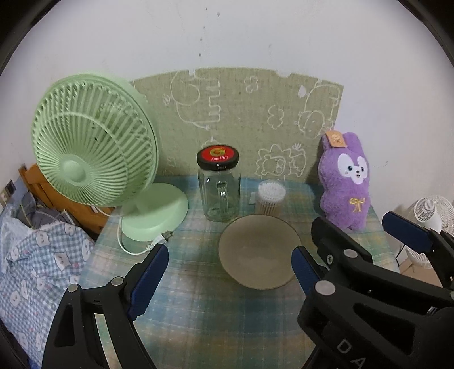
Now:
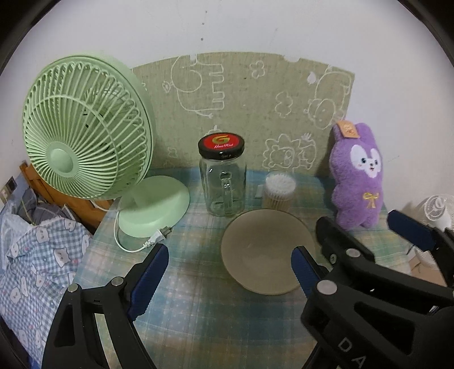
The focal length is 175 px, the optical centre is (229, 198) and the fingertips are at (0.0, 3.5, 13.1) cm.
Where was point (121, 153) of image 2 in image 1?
[130, 165]
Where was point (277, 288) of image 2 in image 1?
[272, 285]
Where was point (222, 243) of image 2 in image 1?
[219, 246]
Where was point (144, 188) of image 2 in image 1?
[145, 195]
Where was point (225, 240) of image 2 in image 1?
[222, 243]
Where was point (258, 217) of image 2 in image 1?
[252, 221]
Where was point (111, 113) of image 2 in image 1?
[121, 130]
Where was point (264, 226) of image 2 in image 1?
[257, 230]
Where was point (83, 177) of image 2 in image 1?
[94, 186]
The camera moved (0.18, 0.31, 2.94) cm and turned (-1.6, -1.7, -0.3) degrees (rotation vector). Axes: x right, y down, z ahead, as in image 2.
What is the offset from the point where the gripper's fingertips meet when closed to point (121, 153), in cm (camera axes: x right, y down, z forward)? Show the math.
Match in image 1: (130, 165)
Lens distortion: too large to triangulate
Estimated depth ≈ 15.1 cm
Right of the camera ≈ -11.1 cm
Down from the camera ≈ -4.6 cm
Offset = (right, down, depth) - fingertips = (-11.1, -4.6, 15.1) - (0.0, 3.5, 13.1) = (-11.1, -8.1, 2.0) cm
Would the fingertips close on that exact spot? no
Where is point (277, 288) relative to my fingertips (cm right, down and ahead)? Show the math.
Match in image 1: (272, 285)
Lens distortion: too large to triangulate
Estimated depth ≈ 16.9 cm
Right of the camera ≈ 5.4 cm
Down from the camera ≈ 10.0 cm
Offset = (right, down, depth) - fingertips = (5.4, 10.0, 16.9) - (0.0, 3.5, 13.1) = (5.4, 6.5, 3.8) cm
Would the fingertips close on that exact spot? no
